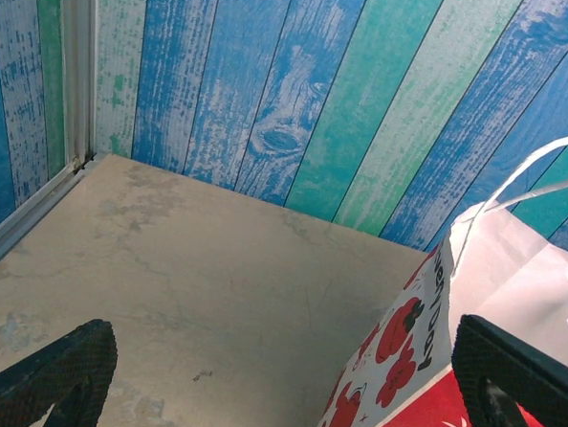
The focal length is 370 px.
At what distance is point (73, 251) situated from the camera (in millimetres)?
462

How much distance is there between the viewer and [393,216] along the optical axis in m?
0.683

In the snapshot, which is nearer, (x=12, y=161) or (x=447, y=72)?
(x=12, y=161)

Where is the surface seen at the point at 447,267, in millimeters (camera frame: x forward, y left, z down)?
(232, -102, 33)

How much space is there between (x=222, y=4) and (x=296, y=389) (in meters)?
0.503

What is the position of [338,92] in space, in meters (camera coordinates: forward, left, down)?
(0.565, -0.084, -0.184)

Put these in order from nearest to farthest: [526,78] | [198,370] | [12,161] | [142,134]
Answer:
1. [198,370]
2. [12,161]
3. [526,78]
4. [142,134]

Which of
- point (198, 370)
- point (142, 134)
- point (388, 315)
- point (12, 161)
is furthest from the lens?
point (142, 134)

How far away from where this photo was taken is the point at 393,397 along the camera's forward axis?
8.03 inches

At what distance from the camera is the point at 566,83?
0.528m

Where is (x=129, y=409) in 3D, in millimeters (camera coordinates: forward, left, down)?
(350, 145, 184)

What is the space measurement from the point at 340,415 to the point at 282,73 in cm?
45.8

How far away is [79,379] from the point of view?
0.264ft

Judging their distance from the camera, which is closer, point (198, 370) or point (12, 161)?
point (198, 370)

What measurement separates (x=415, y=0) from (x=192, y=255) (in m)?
0.455

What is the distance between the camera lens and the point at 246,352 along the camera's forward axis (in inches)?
16.97

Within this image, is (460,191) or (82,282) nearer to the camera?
(82,282)

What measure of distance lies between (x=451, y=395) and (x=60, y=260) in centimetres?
44.3

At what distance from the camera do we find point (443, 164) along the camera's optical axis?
617 mm

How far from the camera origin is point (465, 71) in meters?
0.532

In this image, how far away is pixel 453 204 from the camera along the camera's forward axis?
65.8 centimetres

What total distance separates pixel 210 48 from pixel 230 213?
9.96 inches

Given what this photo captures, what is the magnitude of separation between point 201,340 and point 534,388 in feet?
1.316
